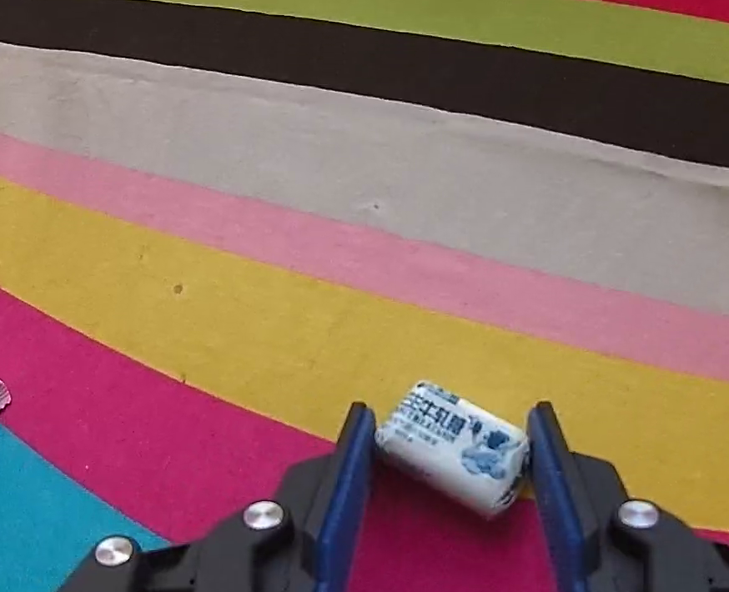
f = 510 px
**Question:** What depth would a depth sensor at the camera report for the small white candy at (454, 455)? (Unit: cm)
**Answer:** 11.0

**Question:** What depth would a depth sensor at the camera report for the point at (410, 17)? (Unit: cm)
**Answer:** 22.0

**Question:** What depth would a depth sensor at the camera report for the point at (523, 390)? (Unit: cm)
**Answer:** 13.3

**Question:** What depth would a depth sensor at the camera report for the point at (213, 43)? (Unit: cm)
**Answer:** 23.0

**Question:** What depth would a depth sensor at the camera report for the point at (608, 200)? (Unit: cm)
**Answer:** 16.2

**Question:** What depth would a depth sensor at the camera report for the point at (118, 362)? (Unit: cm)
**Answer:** 15.2

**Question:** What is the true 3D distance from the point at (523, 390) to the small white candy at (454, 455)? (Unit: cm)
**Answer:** 3.4

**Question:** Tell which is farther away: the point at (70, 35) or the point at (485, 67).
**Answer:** point at (70, 35)

